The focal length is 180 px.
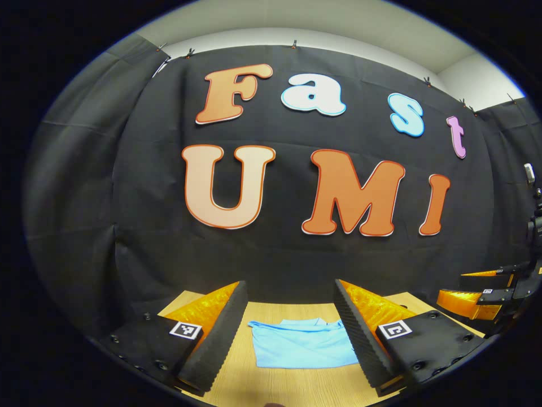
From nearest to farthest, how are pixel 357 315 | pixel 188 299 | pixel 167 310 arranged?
pixel 357 315 < pixel 167 310 < pixel 188 299

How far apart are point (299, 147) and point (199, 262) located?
1.981 ft

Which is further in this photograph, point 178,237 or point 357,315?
point 178,237

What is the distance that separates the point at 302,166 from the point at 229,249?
0.41 metres

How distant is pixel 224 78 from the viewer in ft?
1.86

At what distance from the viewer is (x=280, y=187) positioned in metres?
0.58

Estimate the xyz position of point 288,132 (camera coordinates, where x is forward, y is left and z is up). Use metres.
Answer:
(0.570, -0.055, 0.274)

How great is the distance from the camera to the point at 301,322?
1.738 ft

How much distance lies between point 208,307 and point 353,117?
71.6cm

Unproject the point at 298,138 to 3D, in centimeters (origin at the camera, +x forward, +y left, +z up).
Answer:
(56.8, -9.0, 24.8)

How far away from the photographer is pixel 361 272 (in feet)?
1.94

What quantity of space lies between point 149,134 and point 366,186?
0.86m

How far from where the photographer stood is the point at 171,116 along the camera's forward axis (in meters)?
0.60

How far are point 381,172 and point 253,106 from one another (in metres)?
0.54

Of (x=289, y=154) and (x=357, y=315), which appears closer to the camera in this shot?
(x=357, y=315)

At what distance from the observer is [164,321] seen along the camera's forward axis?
0.07m

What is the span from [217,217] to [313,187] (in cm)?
34.5

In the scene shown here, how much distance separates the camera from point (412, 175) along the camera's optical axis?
534mm

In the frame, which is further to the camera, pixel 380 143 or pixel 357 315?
pixel 380 143

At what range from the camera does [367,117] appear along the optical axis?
1.779ft

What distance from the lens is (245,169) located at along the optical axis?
586 mm

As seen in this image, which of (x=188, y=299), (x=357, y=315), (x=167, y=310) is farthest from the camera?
(x=188, y=299)

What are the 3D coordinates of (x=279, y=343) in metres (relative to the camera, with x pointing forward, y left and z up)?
(0.412, -0.009, -0.505)
